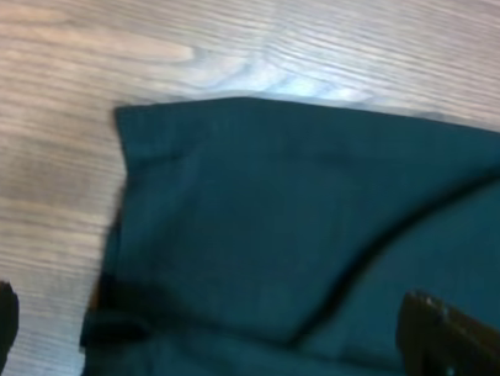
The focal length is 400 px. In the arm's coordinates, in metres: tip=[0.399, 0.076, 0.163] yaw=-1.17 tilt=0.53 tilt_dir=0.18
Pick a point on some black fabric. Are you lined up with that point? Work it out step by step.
Black fabric: at (308, 210)
Where the gripper would land: (174, 228)
Offset right in the image ≈ 0.091 m
Offset up in the image ≈ 0.012 m
Image right, in the arm's axes = (cos(yaw), sin(yaw)) = (cos(-1.17), sin(-1.17)) = (0.390, -0.921)
Image up, in the arm's axes = (-sin(yaw), cos(yaw)) = (0.921, 0.390)
Move = offset right × image right + offset up × image up = 0.091 × (0.390, -0.921) + 0.012 × (0.921, 0.390) = (0.047, -0.079) m
Goal = tip + move = (0.399, 0.076) + (0.047, -0.079) = (0.446, -0.003) m
Length of the move = √(0.047² + (-0.079)²) = 0.092 m
Lined up (within 0.02 m)? 0.092 ≥ 0.02, so no
